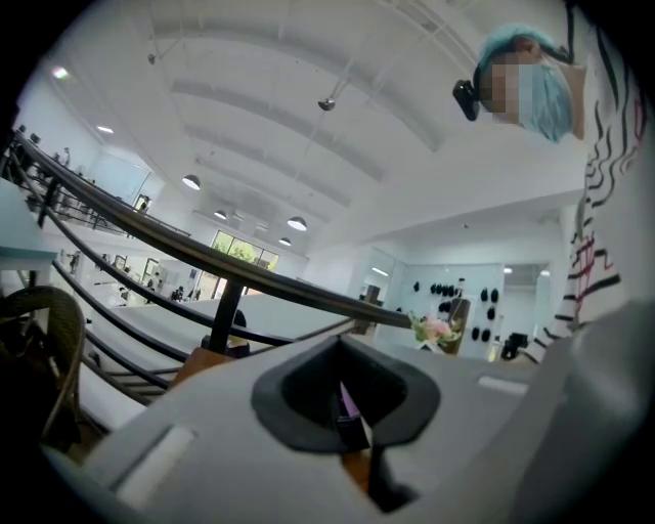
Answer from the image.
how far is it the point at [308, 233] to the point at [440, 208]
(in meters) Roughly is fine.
Approximately 5.4 m.
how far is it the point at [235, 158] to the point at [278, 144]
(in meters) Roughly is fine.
Approximately 1.7 m.
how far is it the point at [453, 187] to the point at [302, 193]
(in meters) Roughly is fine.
Approximately 4.5 m.
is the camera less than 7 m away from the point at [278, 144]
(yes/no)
Yes
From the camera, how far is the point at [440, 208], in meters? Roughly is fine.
It's about 1.9 m away.
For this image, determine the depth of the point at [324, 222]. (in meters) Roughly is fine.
Depth: 6.0 m.
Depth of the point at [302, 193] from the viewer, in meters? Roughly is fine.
About 5.0 m from the camera.
